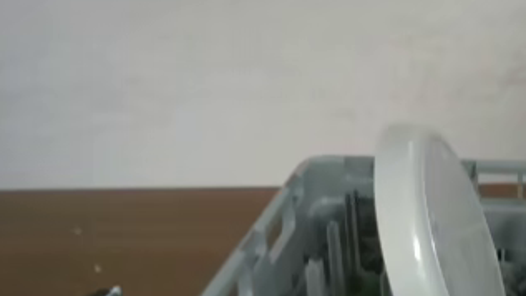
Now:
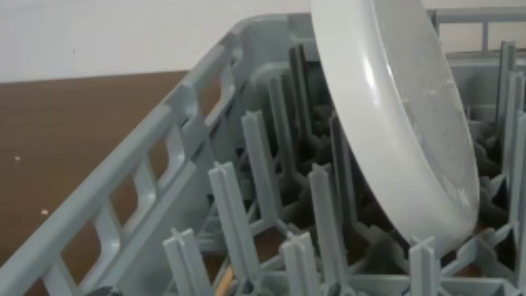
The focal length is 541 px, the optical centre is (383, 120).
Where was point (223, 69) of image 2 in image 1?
[286, 207]
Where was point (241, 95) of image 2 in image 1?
[300, 228]
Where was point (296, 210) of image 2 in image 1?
out of view
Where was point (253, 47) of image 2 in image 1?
[312, 184]
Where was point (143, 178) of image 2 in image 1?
out of view
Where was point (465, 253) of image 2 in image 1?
out of view
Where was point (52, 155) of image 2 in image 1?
[126, 267]
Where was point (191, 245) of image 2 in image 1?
out of view
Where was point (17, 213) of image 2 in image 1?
out of view
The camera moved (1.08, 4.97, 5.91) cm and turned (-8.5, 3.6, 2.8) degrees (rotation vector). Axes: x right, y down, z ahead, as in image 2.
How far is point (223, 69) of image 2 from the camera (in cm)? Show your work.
Same point in image 1: (286, 207)
Lens distortion: small
Without the rotation = (286, 207) rotated by (8.5, -3.6, -2.8) degrees = (254, 132)
Shift in y = 132 - 69 = 63 px
Pixels from centre = 132 - 120 = 12 px
Depth = (focal length * move down - pixels from centre * move ahead) / shift = (541 * 4.97 - 12 * 5.91) / 63 = (2688.77 - 70.92) / 63 = 2617.85 / 63 = 41.6 cm
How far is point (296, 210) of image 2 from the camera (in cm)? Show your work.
Same point in image 1: out of view, so can't triangulate
Depth by eye ~ 36.6 cm
